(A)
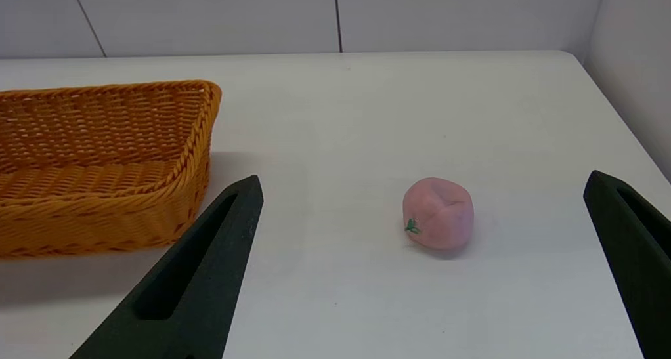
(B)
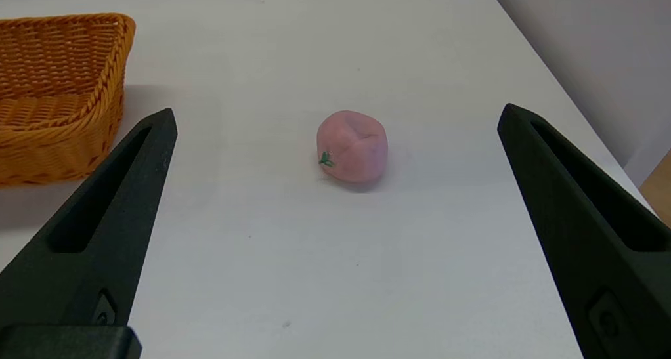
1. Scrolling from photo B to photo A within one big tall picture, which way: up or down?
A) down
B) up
B) up
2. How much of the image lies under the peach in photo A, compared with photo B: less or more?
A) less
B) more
A) less
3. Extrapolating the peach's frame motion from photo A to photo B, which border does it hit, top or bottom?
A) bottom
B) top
B) top
